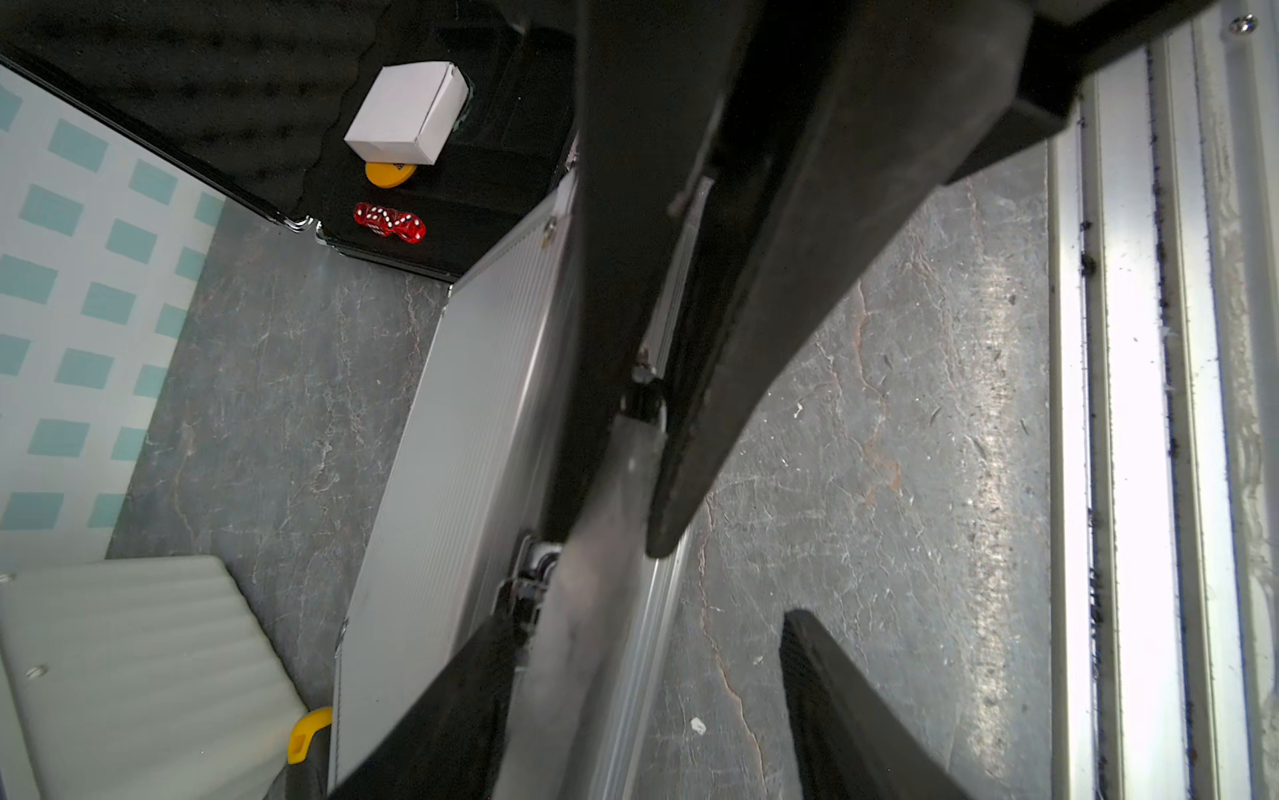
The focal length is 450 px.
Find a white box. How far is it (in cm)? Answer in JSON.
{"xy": [402, 126], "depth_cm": 32.6}
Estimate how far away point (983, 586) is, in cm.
20.8
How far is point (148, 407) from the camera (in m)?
0.452
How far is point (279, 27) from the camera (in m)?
0.303
